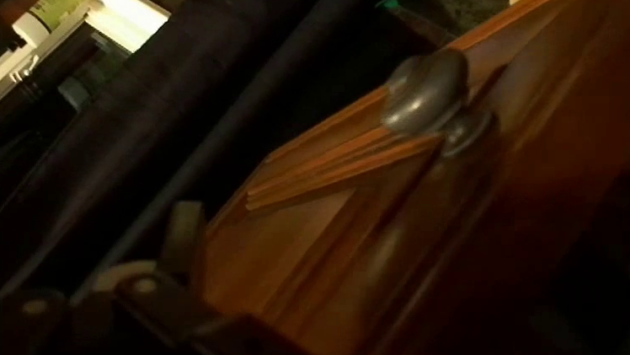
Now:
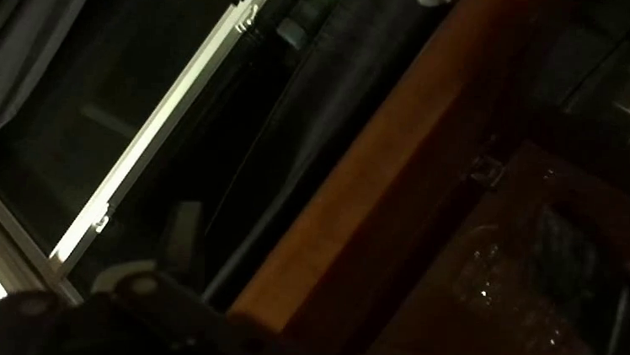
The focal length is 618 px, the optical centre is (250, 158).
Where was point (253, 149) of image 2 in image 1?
[4, 208]
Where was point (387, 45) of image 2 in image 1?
[168, 112]
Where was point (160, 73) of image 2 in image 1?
out of view
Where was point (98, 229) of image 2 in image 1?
out of view
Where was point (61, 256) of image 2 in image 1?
out of view
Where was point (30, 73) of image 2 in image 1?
out of view
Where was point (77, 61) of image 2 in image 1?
out of view
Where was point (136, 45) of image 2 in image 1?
out of view
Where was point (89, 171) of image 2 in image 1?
out of view
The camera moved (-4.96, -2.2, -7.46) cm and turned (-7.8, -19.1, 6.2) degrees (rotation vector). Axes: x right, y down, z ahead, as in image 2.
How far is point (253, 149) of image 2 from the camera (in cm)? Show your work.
Match in image 1: (4, 208)
Lens distortion: small
Without the rotation = (4, 208) rotated by (7.8, 19.1, -6.2) degrees = (224, 136)
Shift in x = 224 - 253 = -29 px
Pixels from centre = 224 - 250 = -26 px
Depth = (focal length * move right - pixels from centre * move ahead) / shift = (618 * (-4.96) - (-26) * (-7.46)) / (-29) = (-3065.28 - 193.96) / (-29) = -3259.24 / (-29) = 112.4 cm
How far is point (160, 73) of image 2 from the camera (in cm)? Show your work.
Match in image 1: out of view, so can't triangulate
Depth by eye ~ 158.7 cm
